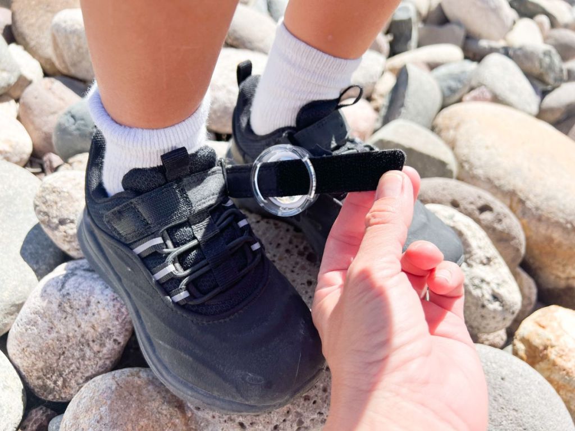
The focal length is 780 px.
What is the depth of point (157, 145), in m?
0.43
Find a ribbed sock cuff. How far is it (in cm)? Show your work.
Pixel: (142, 140)
Edge pixels: (106, 146), (205, 129)
Size in pixels = sqrt((205 - 106)^2 + (146 - 129)^2) = 100 px
Physical size: about 5.6 cm
Distance = focal length * physical size / size in pixels = 780 * 5.6 / 100 = 43.7 cm
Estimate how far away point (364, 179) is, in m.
0.44
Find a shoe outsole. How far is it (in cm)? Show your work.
Pixel: (146, 344)
Edge pixels: (77, 235), (259, 413)
Size in pixels = sqrt((259 - 77)^2 + (413 - 235)^2) = 255 px
Physical size: about 15.1 cm
Distance = focal length * physical size / size in pixels = 780 * 15.1 / 255 = 46.2 cm
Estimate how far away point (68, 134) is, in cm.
63.9
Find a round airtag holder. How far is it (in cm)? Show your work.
Pixel: (285, 201)
Edge pixels: (281, 144), (287, 216)
Size in pixels = sqrt((287 - 281)^2 + (216 - 144)^2) = 72 px
Physical size: about 4.4 cm
Distance = focal length * physical size / size in pixels = 780 * 4.4 / 72 = 47.7 cm
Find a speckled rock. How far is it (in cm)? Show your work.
Pixel: (68, 331)
Edge pixels: (36, 393), (97, 275)
Size in pixels = sqrt((97 - 36)^2 + (393 - 275)^2) = 133 px
Physical size: about 8.7 cm
Distance = focal length * physical size / size in pixels = 780 * 8.7 / 133 = 51.0 cm
